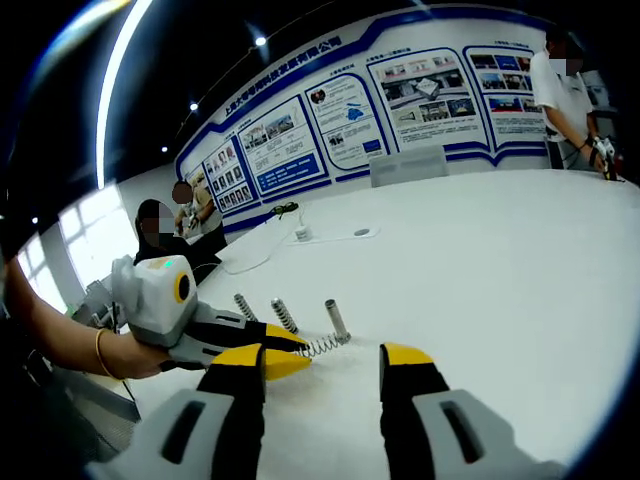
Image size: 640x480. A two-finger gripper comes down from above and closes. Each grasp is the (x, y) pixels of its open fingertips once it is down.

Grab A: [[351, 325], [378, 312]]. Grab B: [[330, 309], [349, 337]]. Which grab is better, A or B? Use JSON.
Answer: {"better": "B", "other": "finger_hits_object"}

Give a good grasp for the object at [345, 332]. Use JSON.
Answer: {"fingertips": [[324, 329], [351, 317]]}

